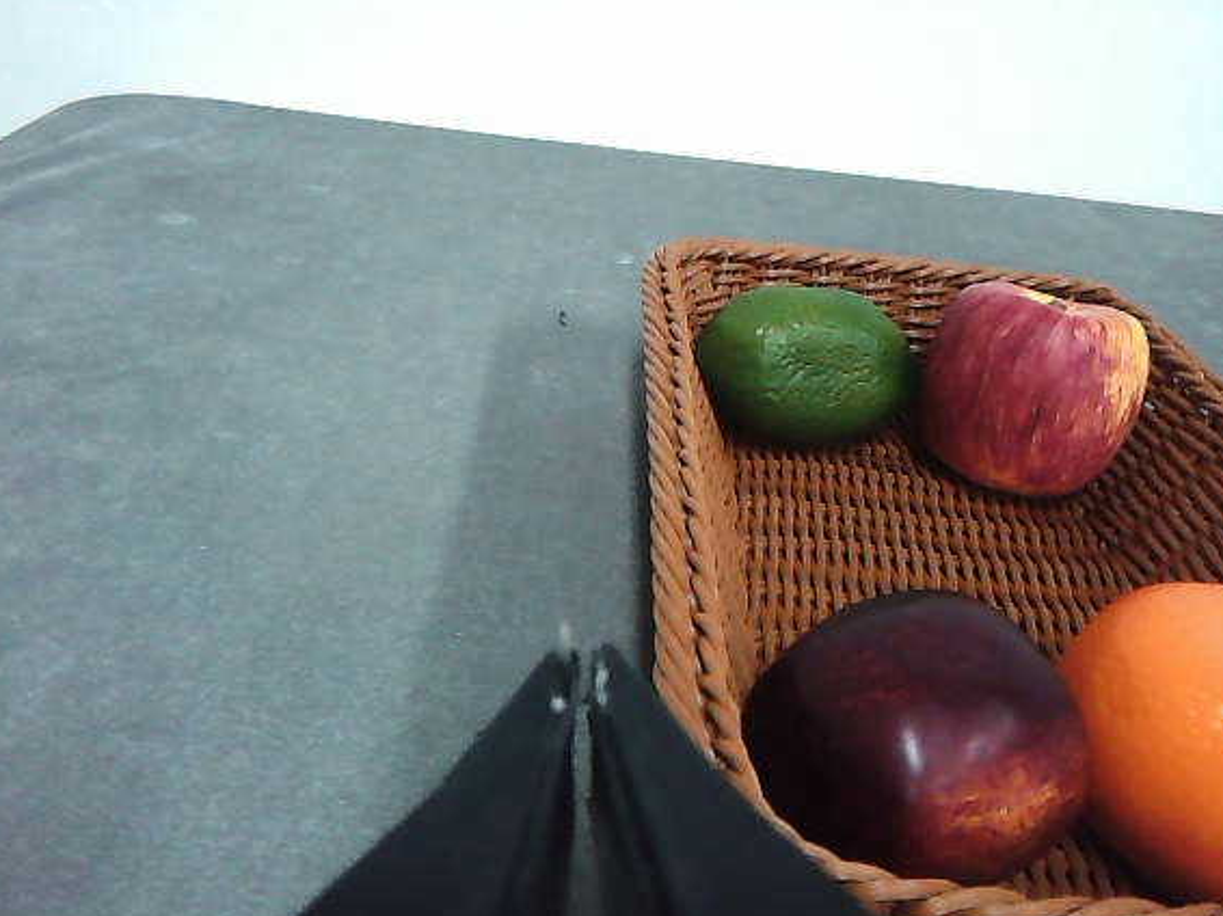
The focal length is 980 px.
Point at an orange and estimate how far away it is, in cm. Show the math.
Pixel: (1174, 729)
Endpoints: (1158, 586), (1158, 878)
Span in the image = 878 - 586 = 292 px
Actual span ≈ 6.6 cm
Depth = focal length · actual span / span in the image = 980 · 6.6 / 292 = 22.2 cm
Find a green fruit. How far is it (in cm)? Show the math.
Pixel: (807, 361)
Endpoints: (804, 286), (804, 443)
Span in the image = 443 - 286 = 157 px
Actual span ≈ 5.7 cm
Depth = focal length · actual span / span in the image = 980 · 5.7 / 157 = 35.6 cm
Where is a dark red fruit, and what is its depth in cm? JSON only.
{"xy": [921, 733], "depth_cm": 19.0}
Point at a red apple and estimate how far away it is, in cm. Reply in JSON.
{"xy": [1031, 385], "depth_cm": 32.1}
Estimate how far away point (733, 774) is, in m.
0.177
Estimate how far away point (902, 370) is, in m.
0.355
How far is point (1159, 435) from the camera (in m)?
0.344
